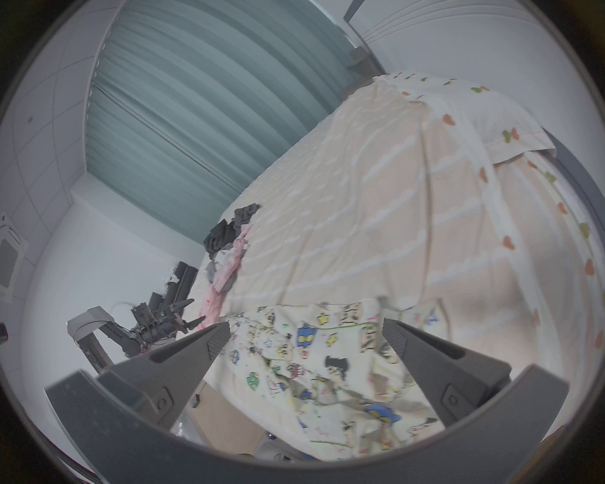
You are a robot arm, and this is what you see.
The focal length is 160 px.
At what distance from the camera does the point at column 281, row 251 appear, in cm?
48.7 centimetres
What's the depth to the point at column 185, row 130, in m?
1.172 metres
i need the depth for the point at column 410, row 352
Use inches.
2.3 inches
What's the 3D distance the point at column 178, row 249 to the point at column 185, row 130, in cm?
196.1 centimetres
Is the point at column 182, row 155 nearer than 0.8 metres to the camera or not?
no
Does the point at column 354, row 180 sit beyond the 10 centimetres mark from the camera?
yes
